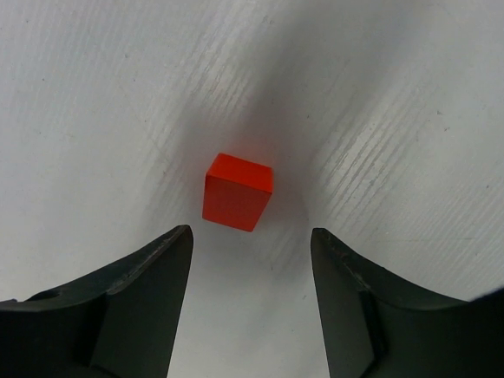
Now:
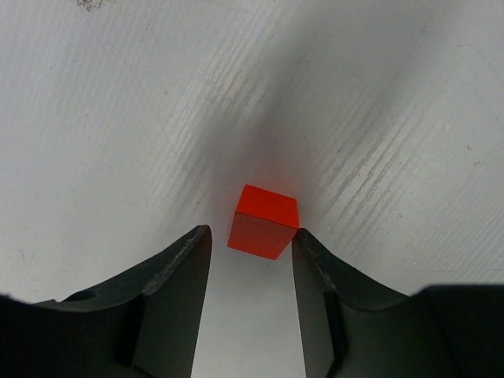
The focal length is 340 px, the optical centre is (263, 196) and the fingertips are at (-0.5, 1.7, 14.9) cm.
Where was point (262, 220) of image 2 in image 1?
[235, 188]
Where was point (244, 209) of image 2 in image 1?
[215, 174]
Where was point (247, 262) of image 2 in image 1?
[224, 236]
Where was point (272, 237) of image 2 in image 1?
[247, 204]
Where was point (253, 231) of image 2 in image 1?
[227, 198]
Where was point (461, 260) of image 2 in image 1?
[434, 229]
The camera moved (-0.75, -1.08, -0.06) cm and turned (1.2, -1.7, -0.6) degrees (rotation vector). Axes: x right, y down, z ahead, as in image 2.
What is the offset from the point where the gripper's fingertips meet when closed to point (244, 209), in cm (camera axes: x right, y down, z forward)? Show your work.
Match in image 1: (215, 174)
Lens distortion: small
With the camera's turn undone = (215, 174) rotated by (-1.2, 1.7, 0.6) degrees = (225, 181)
Shift in y = 181 - 209 = -28 px
Pixels from centre = 181 - 196 = -15 px
Depth = (focal length * move down - pixels from centre * move ahead) / shift = (340 * (-1.08) - (-15) * (-0.06)) / (-28) = (-367.2 - 0.9) / (-28) = -368.1 / (-28) = 13.1 cm
Right of the camera = (x - centre x) * depth / focal length = (244 - 263) * 13.1 / 340 = -0.7 cm
Down from the camera = (y - centre y) * depth / focal length = (209 - 196) * 13.1 / 340 = 0.5 cm
Offset = (right, down, depth) - fingertips = (-0.7, 0.5, 13.1) - (-0.5, 1.7, 14.9) = (-0.2, -1.2, -1.8) cm
Between the fingers? no
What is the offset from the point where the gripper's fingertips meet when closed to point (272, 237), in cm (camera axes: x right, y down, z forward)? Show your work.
Match in image 1: (247, 204)
Lens distortion: small
With the camera's turn undone = (247, 204) rotated by (-1.2, 1.7, 0.6) degrees = (257, 211)
Shift in y = 211 - 237 = -26 px
Pixels from centre = 211 - 196 = 15 px
Depth = (focal length * move down - pixels from centre * move ahead) / shift = (340 * (-1.08) - 15 * (-0.06)) / (-26) = (-367.2 - (-0.9)) / (-26) = -366.3 / (-26) = 14.1 cm
Right of the camera = (x - centre x) * depth / focal length = (272 - 263) * 14.1 / 340 = 0.4 cm
Down from the camera = (y - centre y) * depth / focal length = (237 - 196) * 14.1 / 340 = 1.7 cm
Offset = (right, down, depth) - fingertips = (0.4, 1.7, 14.1) - (-0.5, 1.7, 14.9) = (0.9, 0.0, -0.8) cm
Between the fingers? yes
